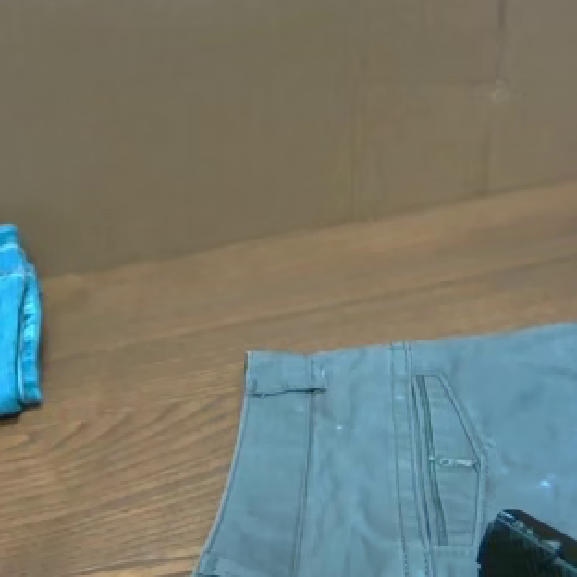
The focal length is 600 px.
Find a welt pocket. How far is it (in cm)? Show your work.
Position in the image: (448, 448)
Edges: (419, 463), (480, 457)
Size in pixels = sqrt((480 - 419)**2 + (463 - 457)**2) = 61 px
True size ~ 3.3 cm
Depth = focal length * true size / size in pixels = 600 * 3.3 / 61 = 32.5 cm
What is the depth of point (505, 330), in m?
0.425
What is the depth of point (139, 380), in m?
0.436
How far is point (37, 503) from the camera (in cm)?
34.3
